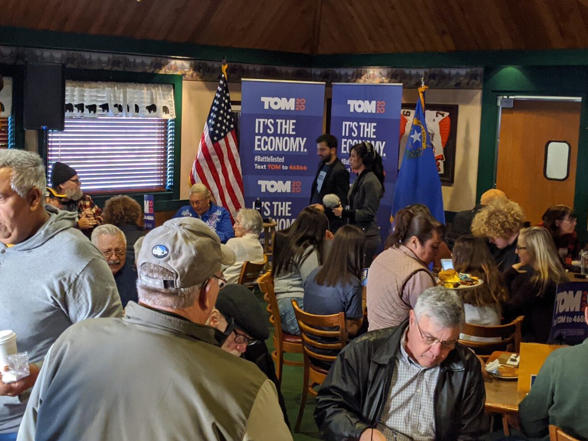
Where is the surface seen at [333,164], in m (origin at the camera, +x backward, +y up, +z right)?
(-8.96, 0.60, 0.42)

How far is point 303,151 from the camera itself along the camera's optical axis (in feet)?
31.2

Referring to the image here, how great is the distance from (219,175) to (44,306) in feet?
22.0

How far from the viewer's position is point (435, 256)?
196 inches

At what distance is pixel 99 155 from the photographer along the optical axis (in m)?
10.0

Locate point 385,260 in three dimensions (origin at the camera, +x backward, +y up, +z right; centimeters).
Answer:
(-481, -23, 52)

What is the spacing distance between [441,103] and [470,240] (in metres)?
5.64

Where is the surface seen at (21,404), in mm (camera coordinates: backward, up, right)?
(-2678, -590, -876)

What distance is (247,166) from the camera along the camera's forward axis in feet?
30.9

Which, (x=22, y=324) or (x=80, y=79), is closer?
(x=22, y=324)

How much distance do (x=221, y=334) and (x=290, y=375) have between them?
4678 millimetres

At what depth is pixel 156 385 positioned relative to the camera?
5.86 ft

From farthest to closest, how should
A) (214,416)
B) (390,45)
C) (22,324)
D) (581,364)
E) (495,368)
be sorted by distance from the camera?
(390,45) → (495,368) → (581,364) → (22,324) → (214,416)

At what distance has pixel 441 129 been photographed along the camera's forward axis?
10.7 meters

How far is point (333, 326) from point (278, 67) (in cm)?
680

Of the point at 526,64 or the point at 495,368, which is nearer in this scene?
the point at 495,368

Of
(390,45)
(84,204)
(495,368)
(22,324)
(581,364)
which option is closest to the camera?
(22,324)

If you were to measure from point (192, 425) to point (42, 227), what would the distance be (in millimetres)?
1275

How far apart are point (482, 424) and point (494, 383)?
927 mm

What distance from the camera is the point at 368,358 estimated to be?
3496mm

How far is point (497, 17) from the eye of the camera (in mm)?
9133

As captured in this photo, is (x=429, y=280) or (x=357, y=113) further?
(x=357, y=113)

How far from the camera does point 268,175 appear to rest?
31.0ft
